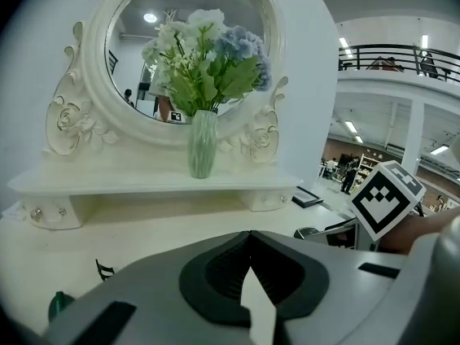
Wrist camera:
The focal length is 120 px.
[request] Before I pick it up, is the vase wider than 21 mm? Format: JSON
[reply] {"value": true}
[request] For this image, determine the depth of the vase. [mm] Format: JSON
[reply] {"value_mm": 199}
